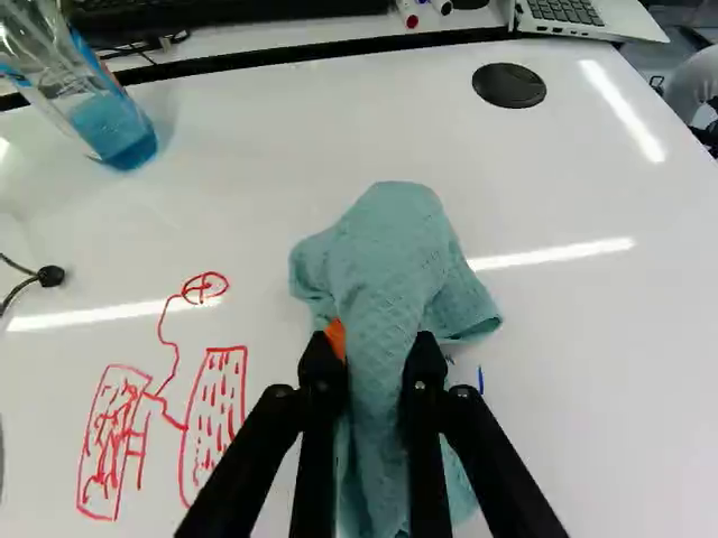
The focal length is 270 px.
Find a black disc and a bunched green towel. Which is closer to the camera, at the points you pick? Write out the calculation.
Black disc: at (508, 84), depth ≈ 32.5 cm
Bunched green towel: at (393, 253), depth ≈ 13.2 cm
Depths: 13.2 < 32.5
Closer to the camera: bunched green towel
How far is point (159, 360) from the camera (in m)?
0.200
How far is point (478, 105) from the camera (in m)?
0.313
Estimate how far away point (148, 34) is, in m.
0.348
